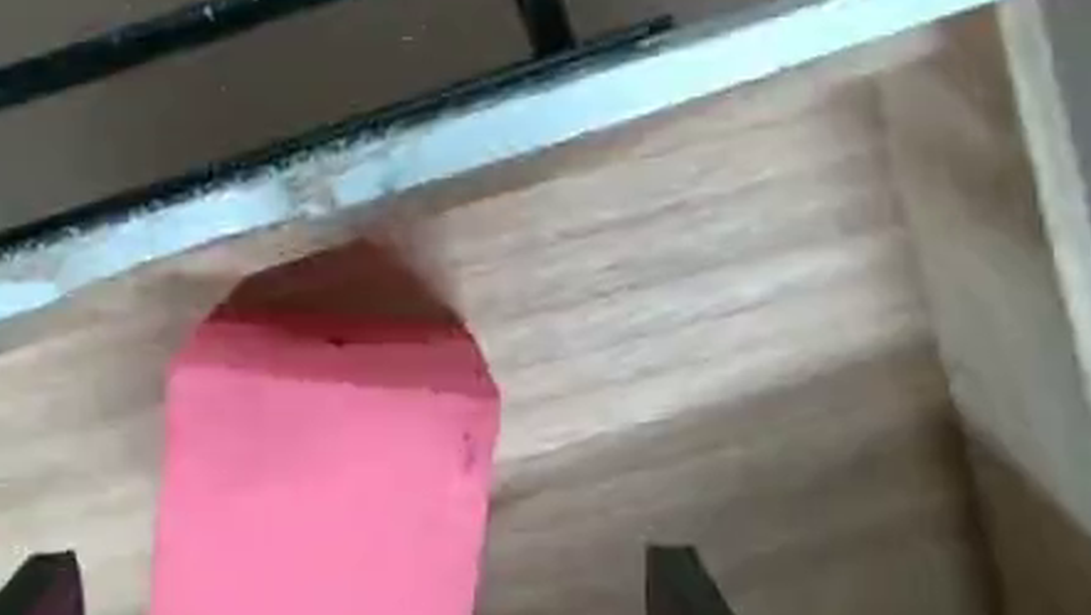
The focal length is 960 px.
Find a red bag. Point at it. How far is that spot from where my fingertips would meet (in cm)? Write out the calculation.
Where the fingertips would meet: pixel (372, 554), depth ~ 15.6 cm
Red bag: pixel (324, 463), depth ~ 17.0 cm
Forward = object depth - fingertip depth = 17.0 - 15.6 = 1.4 cm
Right of the fingertips ~ -0.9 cm
Down from the fingertips ~ -1.1 cm
Total distance = sqrt(forward**2 + right**2 + down**2) = sqrt(1.4**2 + (-0.9)**2 + (-1.1)**2) = 2.0 cm
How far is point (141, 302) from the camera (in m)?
0.219
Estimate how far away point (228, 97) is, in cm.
33.3
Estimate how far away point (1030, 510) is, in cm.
21.5
